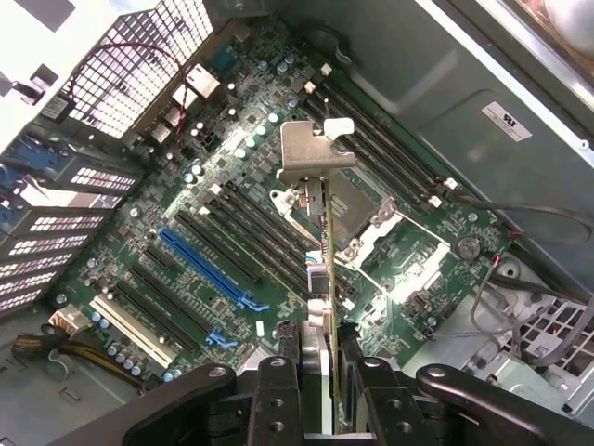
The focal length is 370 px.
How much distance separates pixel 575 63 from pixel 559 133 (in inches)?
9.86

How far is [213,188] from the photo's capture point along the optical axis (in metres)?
0.303

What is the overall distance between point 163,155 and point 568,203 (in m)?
0.307

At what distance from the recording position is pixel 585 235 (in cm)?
24.8

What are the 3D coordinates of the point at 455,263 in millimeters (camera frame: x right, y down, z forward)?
(144, 32, 329)

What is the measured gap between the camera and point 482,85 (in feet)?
0.667

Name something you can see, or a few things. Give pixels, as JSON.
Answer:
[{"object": "card", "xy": [331, 280]}]

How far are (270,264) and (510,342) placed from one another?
232 millimetres

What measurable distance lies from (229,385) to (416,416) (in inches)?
1.94

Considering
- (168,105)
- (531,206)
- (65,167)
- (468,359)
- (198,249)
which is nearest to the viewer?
(65,167)

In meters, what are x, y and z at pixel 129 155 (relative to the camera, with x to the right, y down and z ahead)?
(-0.138, -0.060, 0.301)

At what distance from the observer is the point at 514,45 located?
0.174 meters

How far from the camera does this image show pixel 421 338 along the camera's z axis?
13.02 inches

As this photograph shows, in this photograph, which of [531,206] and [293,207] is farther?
[293,207]

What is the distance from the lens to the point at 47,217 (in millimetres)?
234

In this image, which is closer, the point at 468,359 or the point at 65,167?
the point at 65,167

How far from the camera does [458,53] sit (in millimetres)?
190

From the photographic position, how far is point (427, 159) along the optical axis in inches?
12.78
